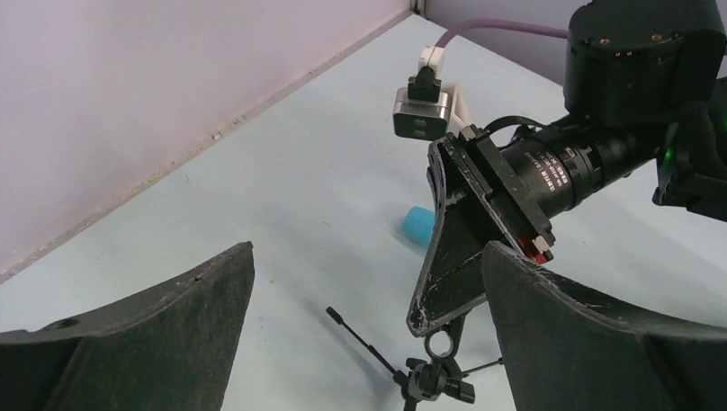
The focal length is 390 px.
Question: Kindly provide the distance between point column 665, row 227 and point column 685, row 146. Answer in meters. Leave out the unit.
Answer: 0.376

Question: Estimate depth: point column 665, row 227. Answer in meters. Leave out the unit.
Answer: 0.513

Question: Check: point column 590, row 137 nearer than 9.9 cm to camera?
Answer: no

